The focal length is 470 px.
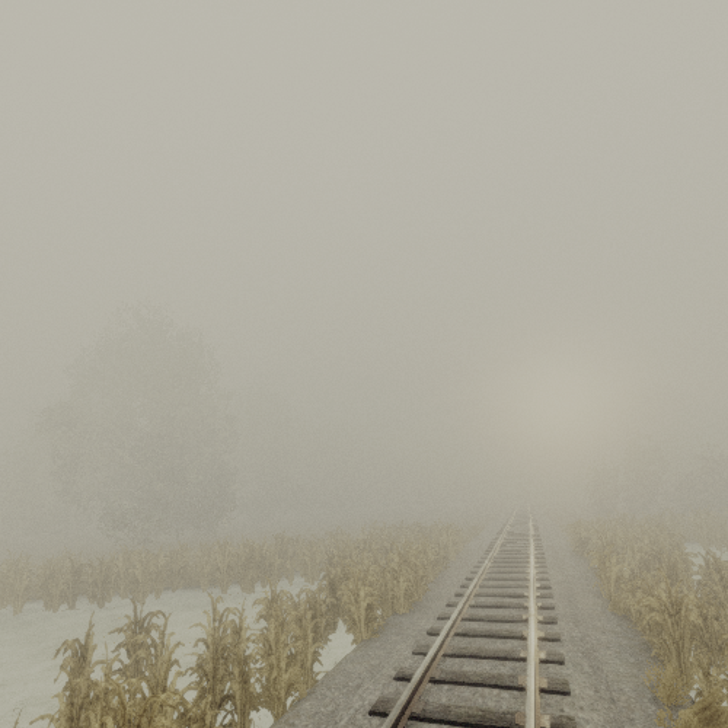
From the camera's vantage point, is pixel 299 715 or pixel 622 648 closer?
pixel 299 715

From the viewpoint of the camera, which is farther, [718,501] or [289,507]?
[289,507]

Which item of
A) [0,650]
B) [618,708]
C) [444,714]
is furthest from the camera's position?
[0,650]

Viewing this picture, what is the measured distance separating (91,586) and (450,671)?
16.2 m

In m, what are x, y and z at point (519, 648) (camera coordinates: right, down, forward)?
(2.74, 5.16, 8.41)

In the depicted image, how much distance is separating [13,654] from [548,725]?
1397 centimetres

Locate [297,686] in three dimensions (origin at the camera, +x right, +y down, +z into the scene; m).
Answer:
(-1.10, 5.26, 7.33)

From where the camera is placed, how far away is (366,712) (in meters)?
6.12

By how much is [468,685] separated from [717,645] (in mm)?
5582

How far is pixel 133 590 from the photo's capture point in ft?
57.1

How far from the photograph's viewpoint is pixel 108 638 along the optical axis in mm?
13101

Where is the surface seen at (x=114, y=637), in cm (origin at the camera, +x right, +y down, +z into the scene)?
(-750, 823, 1322)

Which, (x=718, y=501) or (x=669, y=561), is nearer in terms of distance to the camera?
(x=669, y=561)

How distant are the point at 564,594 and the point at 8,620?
60.5ft

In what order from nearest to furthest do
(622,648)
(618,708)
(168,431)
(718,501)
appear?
(618,708) < (622,648) < (168,431) < (718,501)

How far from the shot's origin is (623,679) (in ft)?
24.0
